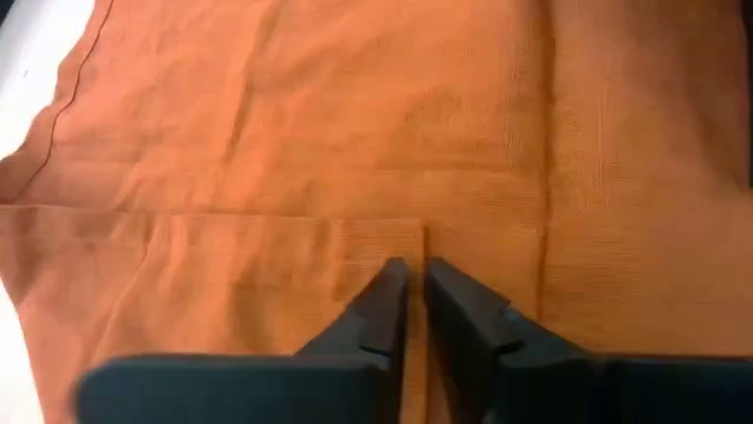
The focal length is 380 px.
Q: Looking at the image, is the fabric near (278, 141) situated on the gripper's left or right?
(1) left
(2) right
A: (1) left
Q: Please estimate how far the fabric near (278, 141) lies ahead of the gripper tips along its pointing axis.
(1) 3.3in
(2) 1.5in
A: (2) 1.5in
